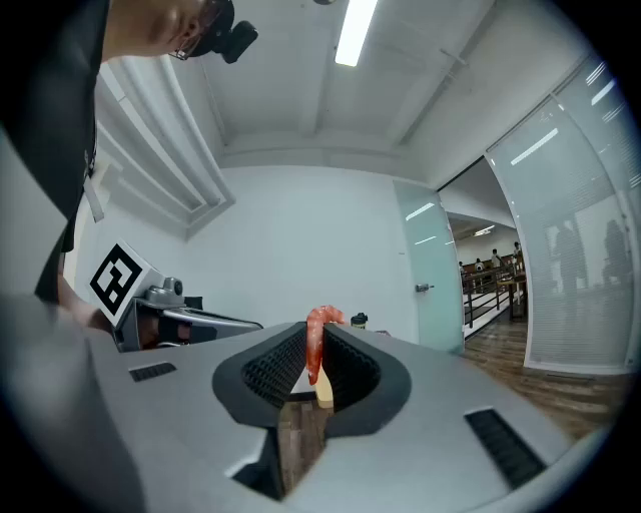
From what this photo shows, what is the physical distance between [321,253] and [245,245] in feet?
2.363

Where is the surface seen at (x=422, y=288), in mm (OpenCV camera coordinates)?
(1063, 365, 1376)

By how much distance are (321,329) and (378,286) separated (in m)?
1.477

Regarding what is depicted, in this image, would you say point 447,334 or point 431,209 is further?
point 431,209

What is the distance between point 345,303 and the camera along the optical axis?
1.360 m

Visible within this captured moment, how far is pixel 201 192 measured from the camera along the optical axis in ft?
3.954

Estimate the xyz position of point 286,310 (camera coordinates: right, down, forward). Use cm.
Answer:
(-29.0, 50.7, 127.7)

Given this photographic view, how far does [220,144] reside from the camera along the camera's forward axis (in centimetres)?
162.0

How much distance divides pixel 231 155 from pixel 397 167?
98.63 inches

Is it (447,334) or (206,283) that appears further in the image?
(447,334)

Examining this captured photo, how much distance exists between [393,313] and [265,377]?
1.639 metres

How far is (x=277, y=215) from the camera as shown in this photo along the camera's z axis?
4.786ft

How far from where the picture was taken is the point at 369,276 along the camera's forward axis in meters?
1.450

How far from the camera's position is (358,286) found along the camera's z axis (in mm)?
1412

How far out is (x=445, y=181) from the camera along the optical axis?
1644 millimetres

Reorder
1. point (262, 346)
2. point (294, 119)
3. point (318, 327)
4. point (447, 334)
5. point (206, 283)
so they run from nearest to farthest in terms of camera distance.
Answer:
point (262, 346), point (318, 327), point (206, 283), point (447, 334), point (294, 119)

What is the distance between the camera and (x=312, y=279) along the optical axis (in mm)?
1370

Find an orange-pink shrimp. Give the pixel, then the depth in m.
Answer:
(317, 346), 0.104 m
